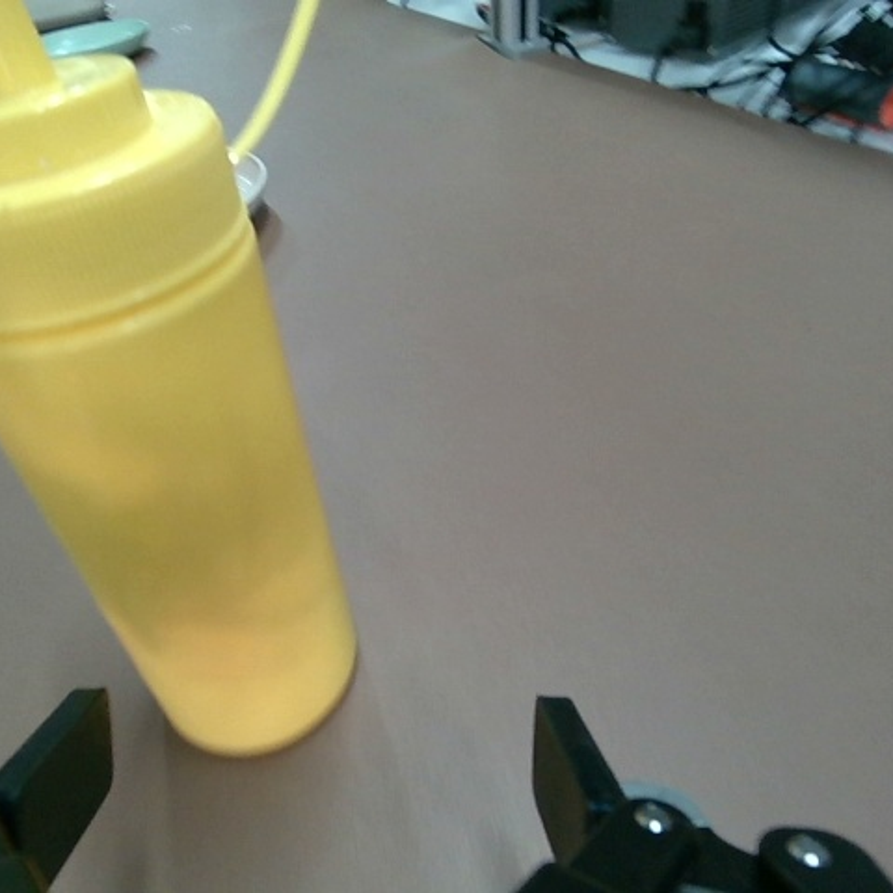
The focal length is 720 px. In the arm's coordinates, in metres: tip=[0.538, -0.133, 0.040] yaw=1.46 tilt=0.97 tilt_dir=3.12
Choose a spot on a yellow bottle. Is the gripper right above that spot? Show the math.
Yellow bottle: at (64, 227)
Going straight down, the gripper lands at: (360, 798)
Gap right in the picture ≈ -0.020 m
Gap up in the picture ≈ 0.017 m
Picture right, in the arm's axes = (cos(yaw), sin(yaw)) = (cos(1.46), sin(1.46)) = (0.111, 0.994)
Picture up, in the arm's axes = (-sin(yaw), cos(yaw)) = (-0.994, 0.111)
Move = gap right * picture right + gap up * picture up = -0.020 * (0.111, 0.994) + 0.017 * (-0.994, 0.111) = (-0.019, -0.018) m
New position = tip + move = (0.538, -0.133) + (-0.019, -0.018) = (0.519, -0.151) m
Distance to move = sqrt((-0.019)^2 + (-0.018)^2) = 0.026 m
Lined up (within 0.02 m)? 0.026 >= 0.02, so no
